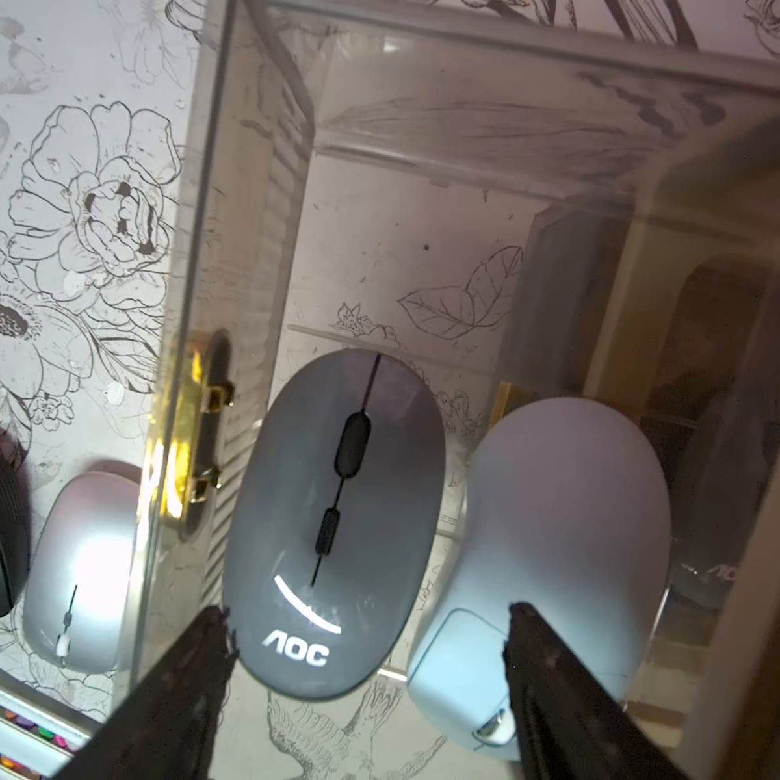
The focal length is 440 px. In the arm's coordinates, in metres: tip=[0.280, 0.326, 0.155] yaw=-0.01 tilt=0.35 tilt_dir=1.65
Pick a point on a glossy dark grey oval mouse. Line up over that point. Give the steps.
Glossy dark grey oval mouse: pixel (340, 496)
Where the gripper would land: (372, 563)
Gap right in the picture ≈ -0.009 m
Gap up in the picture ≈ 0.017 m
Picture right, in the arm's axes = (cos(yaw), sin(yaw)) = (cos(-0.01), sin(-0.01)) = (1.000, -0.010)
Picture up, in the arm's axes = (-sin(yaw), cos(yaw)) = (0.010, 1.000)
Move = gap right × picture right + gap up × picture up = -0.009 × (1.000, -0.010) + 0.017 × (0.010, 1.000) = (-0.009, 0.017) m
Target = tip + move = (0.280, 0.326) + (-0.009, 0.017) = (0.271, 0.343) m
Length of the move = √((-0.009)² + 0.017²) = 0.019 m
Lined up before moving (within 0.02 m)? 0.019 < 0.02, so yes
